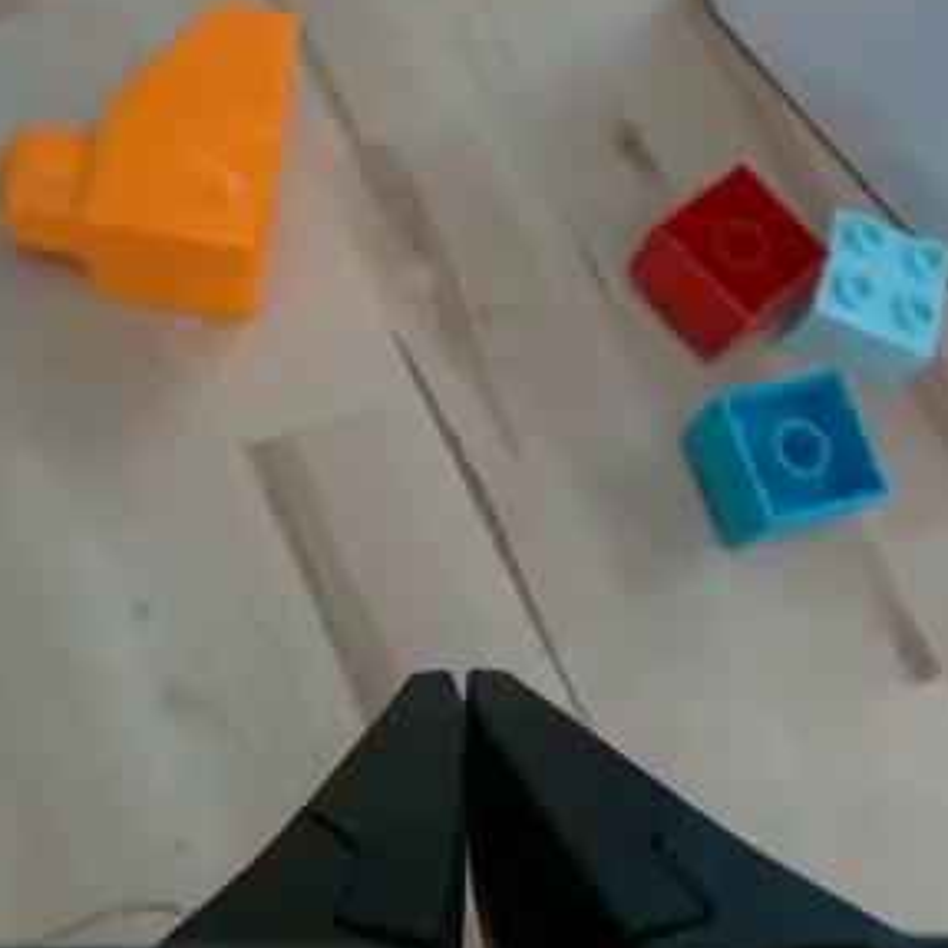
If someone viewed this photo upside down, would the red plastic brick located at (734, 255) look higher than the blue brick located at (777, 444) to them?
no
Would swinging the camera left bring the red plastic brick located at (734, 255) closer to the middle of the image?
no
